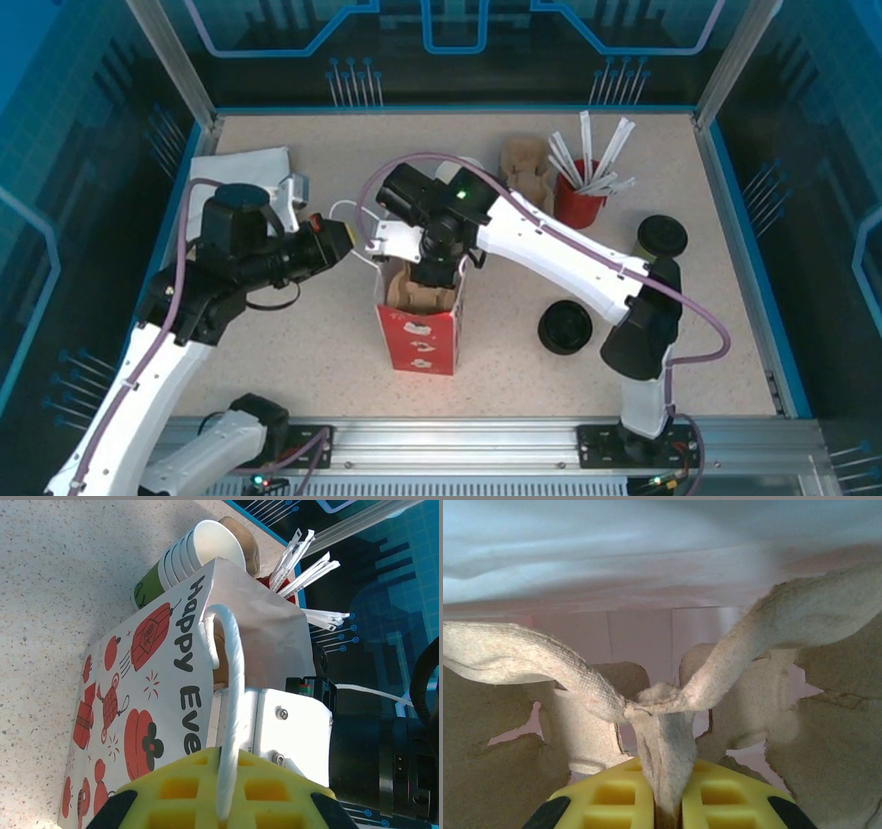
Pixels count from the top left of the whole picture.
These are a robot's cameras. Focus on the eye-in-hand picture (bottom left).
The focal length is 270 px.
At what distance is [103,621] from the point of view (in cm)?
38.0

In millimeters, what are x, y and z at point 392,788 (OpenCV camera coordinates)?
(92, 66, 140)

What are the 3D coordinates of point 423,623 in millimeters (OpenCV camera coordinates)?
(521, -104, 677)

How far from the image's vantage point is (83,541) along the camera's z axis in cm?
37.9

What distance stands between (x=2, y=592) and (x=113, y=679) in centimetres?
19.7

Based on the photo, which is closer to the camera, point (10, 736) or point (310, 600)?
point (10, 736)

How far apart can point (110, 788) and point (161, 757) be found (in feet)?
0.254

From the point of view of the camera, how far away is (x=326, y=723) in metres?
0.148

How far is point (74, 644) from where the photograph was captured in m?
0.347

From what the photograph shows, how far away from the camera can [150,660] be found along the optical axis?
17.9cm

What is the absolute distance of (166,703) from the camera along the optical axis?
15.1cm

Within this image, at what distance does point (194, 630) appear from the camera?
0.147 metres

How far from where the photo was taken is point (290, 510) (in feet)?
2.457

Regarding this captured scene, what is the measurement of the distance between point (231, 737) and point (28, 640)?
334 millimetres

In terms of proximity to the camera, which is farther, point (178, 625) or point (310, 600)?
point (310, 600)

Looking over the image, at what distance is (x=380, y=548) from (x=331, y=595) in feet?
0.581

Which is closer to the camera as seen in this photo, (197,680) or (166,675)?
(197,680)
